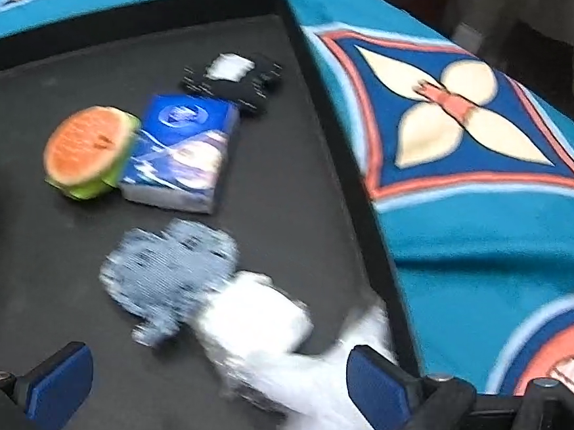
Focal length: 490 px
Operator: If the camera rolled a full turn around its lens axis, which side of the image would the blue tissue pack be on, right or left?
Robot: Left.
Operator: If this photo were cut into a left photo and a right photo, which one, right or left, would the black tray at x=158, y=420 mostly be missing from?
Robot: Right.
